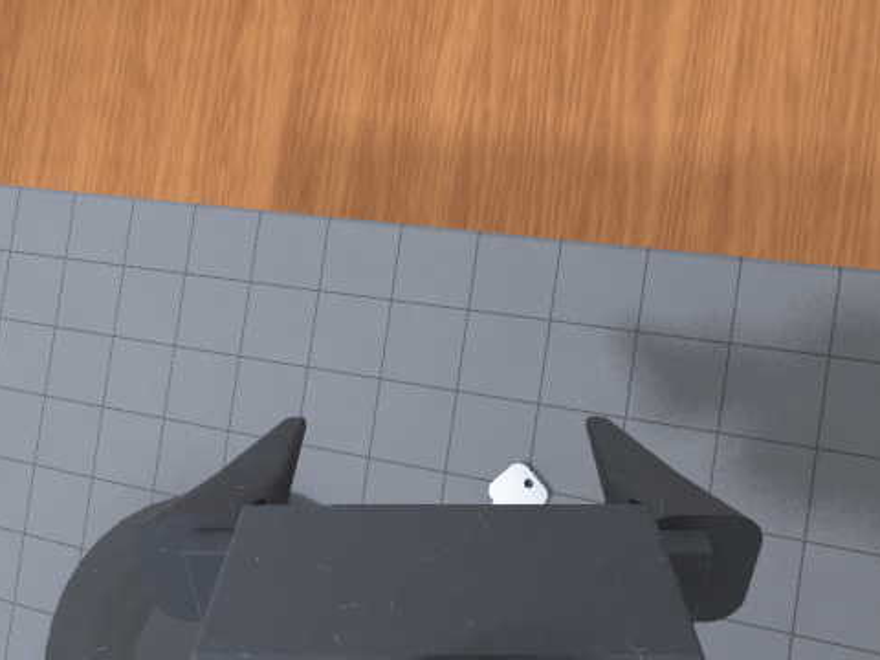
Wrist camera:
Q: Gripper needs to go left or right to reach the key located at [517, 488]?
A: right
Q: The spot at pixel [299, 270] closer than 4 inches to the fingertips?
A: no
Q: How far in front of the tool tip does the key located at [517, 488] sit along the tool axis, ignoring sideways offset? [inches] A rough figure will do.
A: ~3 inches
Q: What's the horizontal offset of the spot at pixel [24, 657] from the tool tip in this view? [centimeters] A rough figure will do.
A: 21 centimeters left
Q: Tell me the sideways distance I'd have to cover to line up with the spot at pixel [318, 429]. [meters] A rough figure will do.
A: 0.06 meters left
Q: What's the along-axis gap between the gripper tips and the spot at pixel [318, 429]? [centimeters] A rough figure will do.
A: ~11 centimeters
